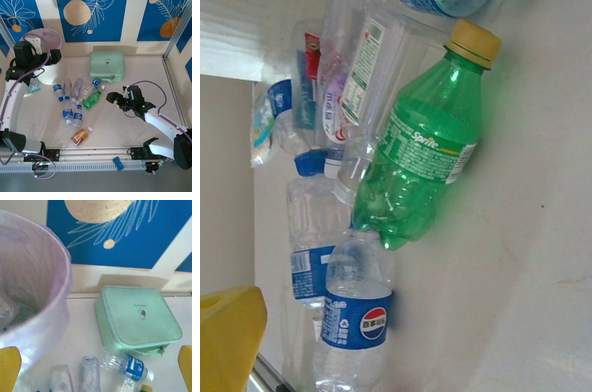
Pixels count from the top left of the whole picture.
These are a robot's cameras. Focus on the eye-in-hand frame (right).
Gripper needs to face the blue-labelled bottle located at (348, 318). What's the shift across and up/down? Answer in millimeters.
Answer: left by 67, down by 146
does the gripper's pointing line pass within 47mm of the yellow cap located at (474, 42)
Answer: no
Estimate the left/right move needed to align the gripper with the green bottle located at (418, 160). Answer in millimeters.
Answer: left by 9
